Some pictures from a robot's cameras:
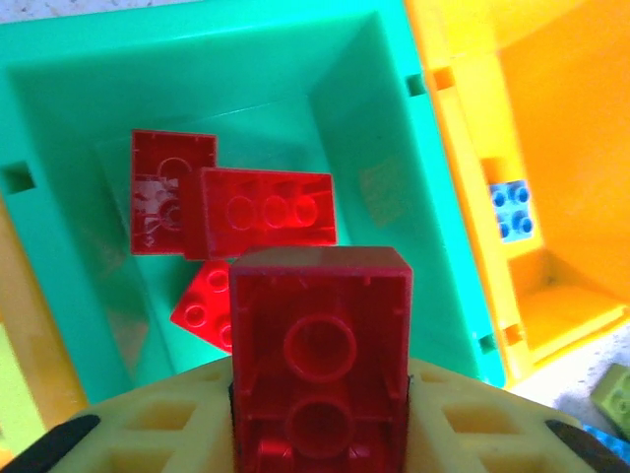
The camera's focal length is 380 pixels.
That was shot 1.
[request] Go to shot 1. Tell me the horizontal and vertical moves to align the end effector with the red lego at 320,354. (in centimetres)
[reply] 0cm right, then 2cm up
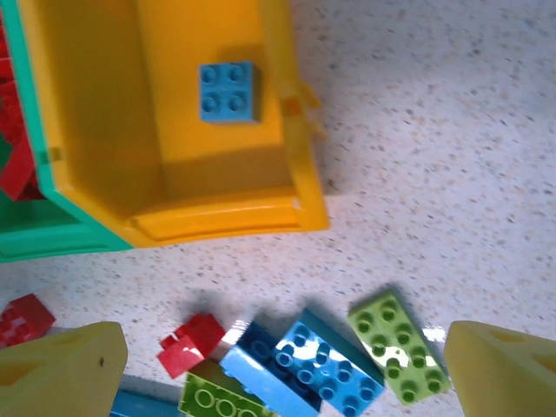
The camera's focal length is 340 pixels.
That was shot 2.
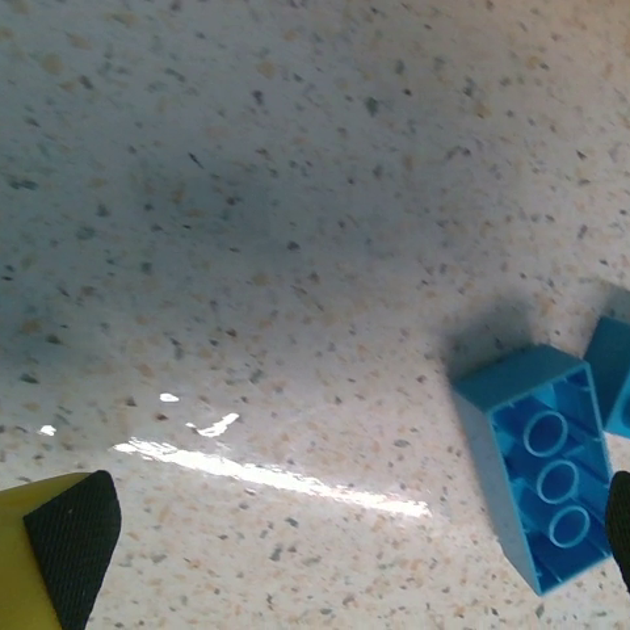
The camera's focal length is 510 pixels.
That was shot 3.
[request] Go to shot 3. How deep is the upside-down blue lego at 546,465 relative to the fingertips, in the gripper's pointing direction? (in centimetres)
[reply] 4cm
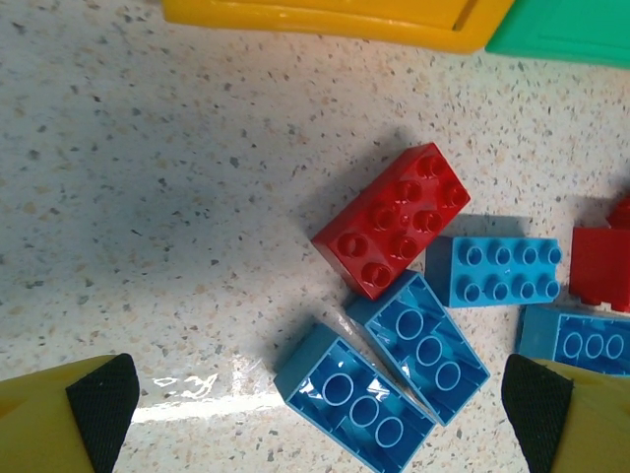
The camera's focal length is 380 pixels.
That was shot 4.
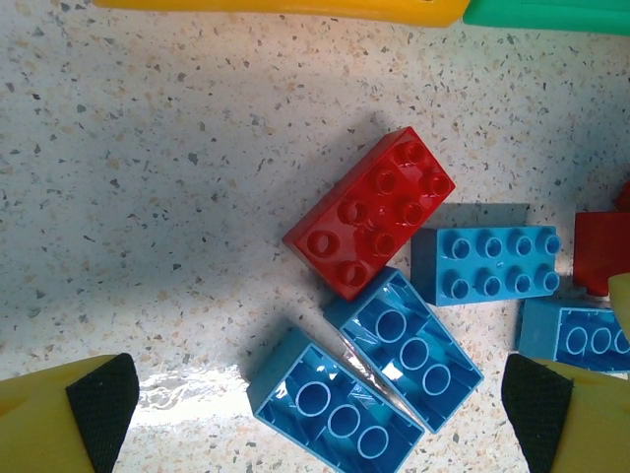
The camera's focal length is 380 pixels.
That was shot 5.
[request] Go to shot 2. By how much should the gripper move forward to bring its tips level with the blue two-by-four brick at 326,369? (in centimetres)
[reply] 7cm
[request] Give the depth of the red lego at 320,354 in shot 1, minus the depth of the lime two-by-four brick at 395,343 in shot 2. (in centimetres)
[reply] -13cm
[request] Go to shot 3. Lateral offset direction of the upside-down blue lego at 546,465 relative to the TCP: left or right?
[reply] Right
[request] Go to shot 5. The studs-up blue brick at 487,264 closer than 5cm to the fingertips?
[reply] No
